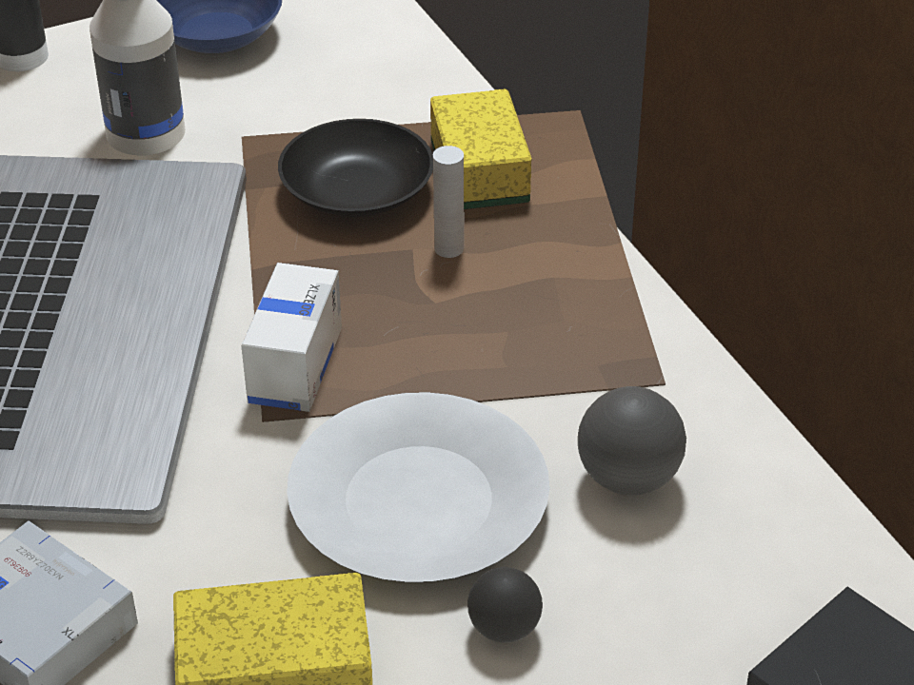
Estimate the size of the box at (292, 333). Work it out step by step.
Actual size ≈ 9.8 cm
Opposite edges: (265, 404), (317, 268)
Size in pixels = √((317 − 265)² + (404 − 268)²) = 146 px
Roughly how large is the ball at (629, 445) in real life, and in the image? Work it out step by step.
Actual size ≈ 6.5 cm
Opposite edges: (608, 488), (656, 392)
Size in pixels = √((656 − 608)² + (488 − 392)²) = 107 px
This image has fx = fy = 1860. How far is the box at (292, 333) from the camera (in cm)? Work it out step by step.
Distance = focal length × actual size / size in pixels = 1860 × 9.8 / 146 = 124.8 cm
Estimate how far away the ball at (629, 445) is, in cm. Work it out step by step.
Distance = focal length × actual size / size in pixels = 1860 × 6.5 / 107 = 113.0 cm
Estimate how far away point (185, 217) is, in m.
1.340
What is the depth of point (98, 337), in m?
1.243
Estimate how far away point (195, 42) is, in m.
1.488
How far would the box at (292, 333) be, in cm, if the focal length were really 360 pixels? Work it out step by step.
Distance = focal length × actual size / size in pixels = 360 × 9.8 / 146 = 24.2 cm
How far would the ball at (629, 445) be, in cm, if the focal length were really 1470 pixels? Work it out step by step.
Distance = focal length × actual size / size in pixels = 1470 × 6.5 / 107 = 89.3 cm
